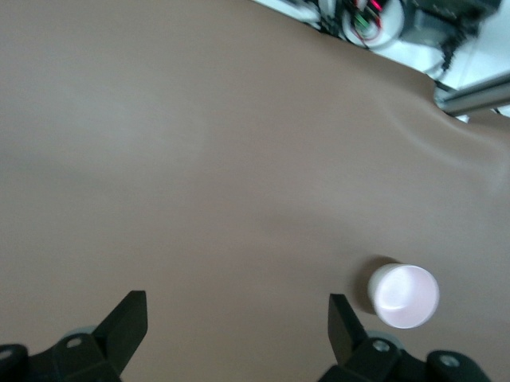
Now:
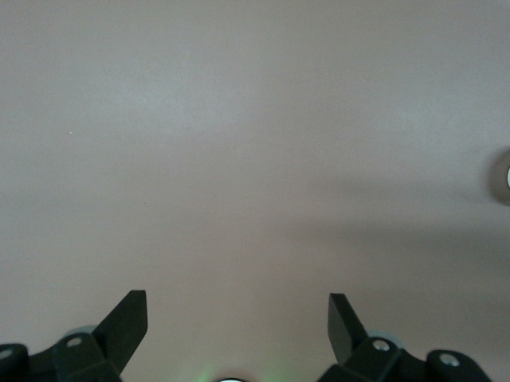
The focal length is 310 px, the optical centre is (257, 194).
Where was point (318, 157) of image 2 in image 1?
[187, 224]
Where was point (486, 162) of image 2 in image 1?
[354, 268]
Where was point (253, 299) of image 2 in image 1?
hidden
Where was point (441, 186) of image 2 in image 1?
[308, 283]
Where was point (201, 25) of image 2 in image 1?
[91, 53]
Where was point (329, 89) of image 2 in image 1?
[214, 157]
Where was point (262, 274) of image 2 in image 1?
hidden
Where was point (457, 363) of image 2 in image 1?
on the gripper
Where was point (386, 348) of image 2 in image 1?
on the gripper
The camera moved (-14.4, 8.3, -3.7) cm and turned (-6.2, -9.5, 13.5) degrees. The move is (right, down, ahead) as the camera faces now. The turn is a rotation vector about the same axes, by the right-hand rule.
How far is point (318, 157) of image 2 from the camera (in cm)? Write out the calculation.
Match in image 1: (187, 224)
Lens distortion: small
With the camera's turn undone = (187, 224) rotated by (6.2, 9.5, -13.5) degrees = (244, 199)
Parallax in x = 244 - 318 = -74 px
Pixels from centre = 244 - 257 = -13 px
Depth = (focal length * move right - pixels from centre * move ahead) / parallax = (310 * (-14.4) - (-13) * (-3.7)) / (-74) = (-4464 - 48.1) / (-74) = -4512.1 / (-74) = 61.0 cm
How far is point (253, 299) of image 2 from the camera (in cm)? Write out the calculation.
Match in image 1: hidden, so can't triangulate
Depth by eye ≈ 66.5 cm
